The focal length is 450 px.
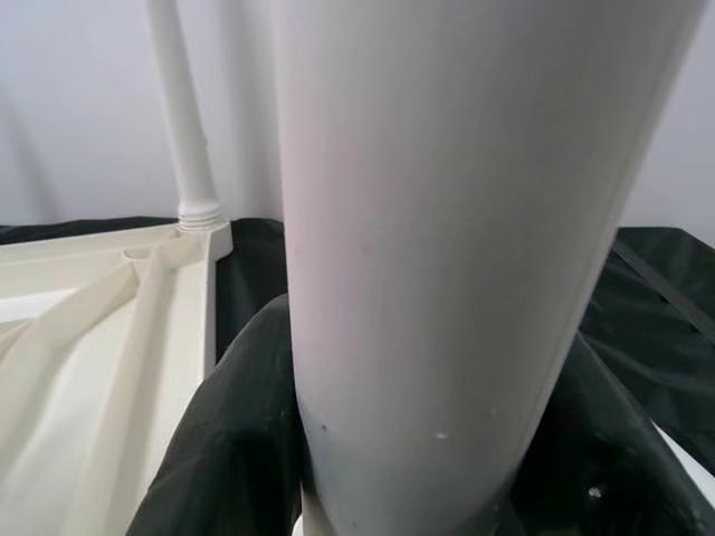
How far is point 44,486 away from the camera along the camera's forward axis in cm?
27.8

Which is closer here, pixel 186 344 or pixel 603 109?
pixel 603 109

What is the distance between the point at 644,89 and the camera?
47mm

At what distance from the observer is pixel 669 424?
0.301 meters

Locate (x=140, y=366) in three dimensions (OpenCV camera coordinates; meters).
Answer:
(-0.180, 0.086, 0.378)

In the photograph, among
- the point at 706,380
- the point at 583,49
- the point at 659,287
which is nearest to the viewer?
the point at 583,49

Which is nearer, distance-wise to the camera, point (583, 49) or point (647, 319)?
point (583, 49)

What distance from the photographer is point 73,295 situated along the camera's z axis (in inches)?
16.85

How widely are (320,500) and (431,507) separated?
1.7 cm

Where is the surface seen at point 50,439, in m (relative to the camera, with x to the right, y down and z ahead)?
(-0.212, 0.122, 0.314)

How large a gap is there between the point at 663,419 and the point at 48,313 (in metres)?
0.503

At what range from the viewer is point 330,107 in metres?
0.051

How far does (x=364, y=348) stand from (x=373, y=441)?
0.012 meters

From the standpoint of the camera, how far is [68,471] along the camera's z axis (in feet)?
0.944

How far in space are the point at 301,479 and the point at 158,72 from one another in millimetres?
454

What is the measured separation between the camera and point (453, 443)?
0.054m

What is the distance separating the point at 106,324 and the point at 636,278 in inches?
21.66

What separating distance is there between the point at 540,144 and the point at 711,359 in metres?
0.428

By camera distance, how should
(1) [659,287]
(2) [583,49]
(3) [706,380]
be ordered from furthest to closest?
(1) [659,287] > (3) [706,380] > (2) [583,49]

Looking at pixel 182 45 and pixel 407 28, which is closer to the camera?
pixel 407 28

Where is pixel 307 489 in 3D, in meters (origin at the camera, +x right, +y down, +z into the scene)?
(-0.007, 0.033, 0.066)

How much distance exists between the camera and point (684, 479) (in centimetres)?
5.4

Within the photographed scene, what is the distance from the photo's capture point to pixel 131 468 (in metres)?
0.277
